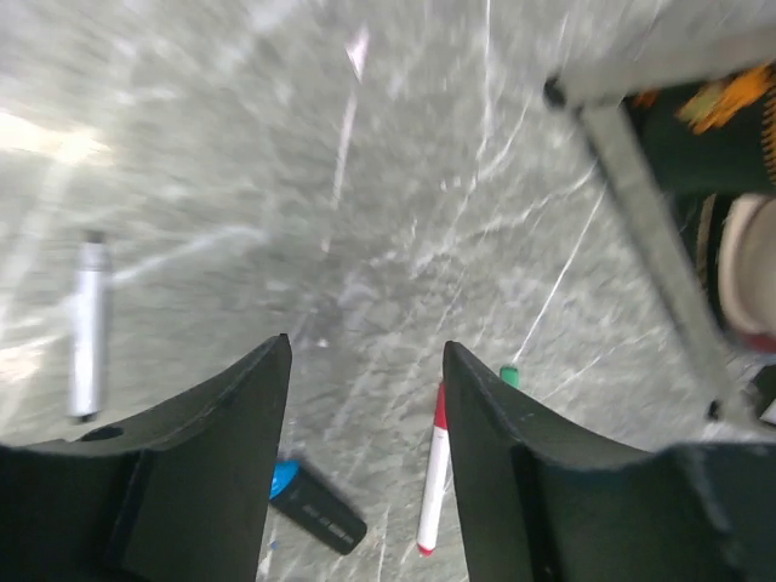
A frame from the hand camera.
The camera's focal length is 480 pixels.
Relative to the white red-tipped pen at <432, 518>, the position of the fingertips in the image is higher.
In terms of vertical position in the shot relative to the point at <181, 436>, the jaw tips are further up.
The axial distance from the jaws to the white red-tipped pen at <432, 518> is 0.3 in.
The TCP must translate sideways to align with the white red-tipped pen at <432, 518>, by 1.5 in right.
